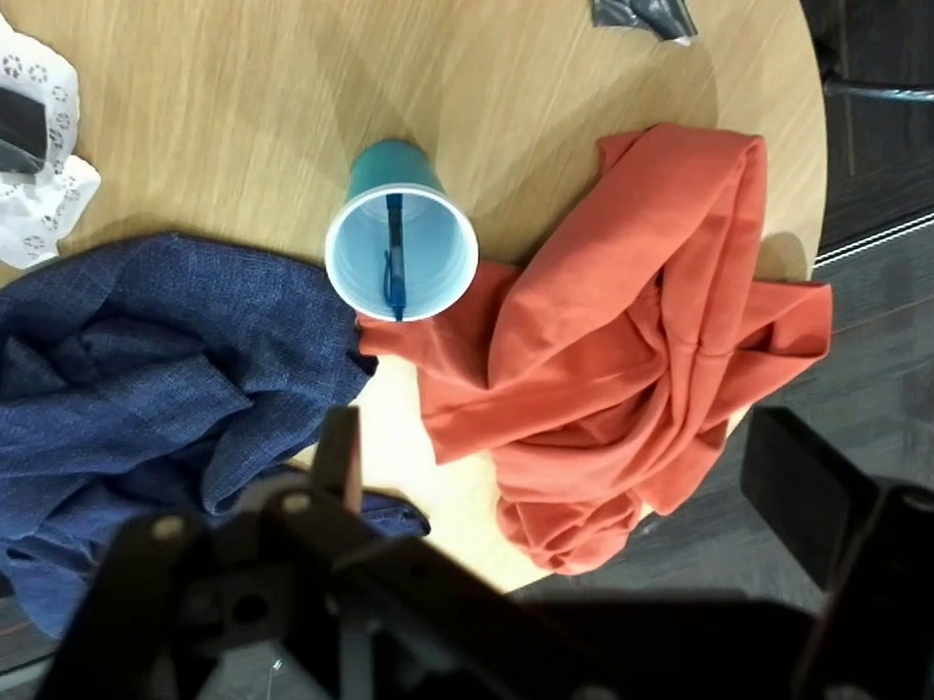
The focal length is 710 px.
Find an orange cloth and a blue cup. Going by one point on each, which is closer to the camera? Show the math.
Orange cloth: at (598, 353), depth ≈ 61.6 cm
Blue cup: at (391, 171), depth ≈ 46.3 cm
Depths: 46.3 < 61.6
Closer to the camera: blue cup
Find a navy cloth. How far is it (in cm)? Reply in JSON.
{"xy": [131, 385], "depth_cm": 57.4}
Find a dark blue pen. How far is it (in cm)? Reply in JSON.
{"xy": [395, 265], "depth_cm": 51.8}
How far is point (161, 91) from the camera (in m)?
0.492
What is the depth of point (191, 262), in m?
0.561
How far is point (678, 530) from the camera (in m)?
2.019
